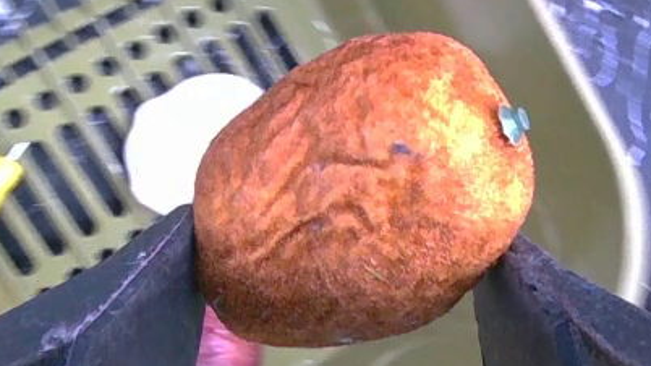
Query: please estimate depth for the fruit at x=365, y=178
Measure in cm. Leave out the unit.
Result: 11
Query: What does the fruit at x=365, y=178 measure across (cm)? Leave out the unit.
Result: 6
